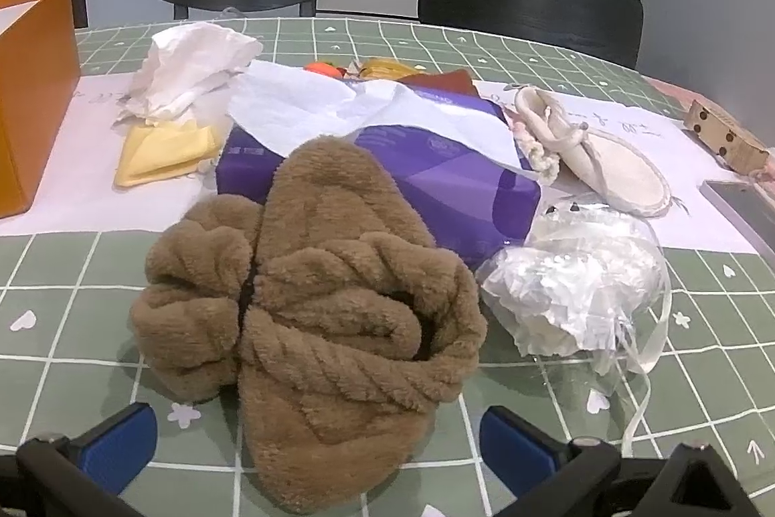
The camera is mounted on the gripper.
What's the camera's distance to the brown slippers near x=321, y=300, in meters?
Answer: About 0.184 m.
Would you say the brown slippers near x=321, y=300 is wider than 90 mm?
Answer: Yep.
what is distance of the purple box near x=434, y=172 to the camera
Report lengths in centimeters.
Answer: About 21.6 cm.
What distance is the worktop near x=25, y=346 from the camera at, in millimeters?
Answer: About 228 mm.
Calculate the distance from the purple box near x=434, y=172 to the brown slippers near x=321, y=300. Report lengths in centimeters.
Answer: About 8.2 cm.
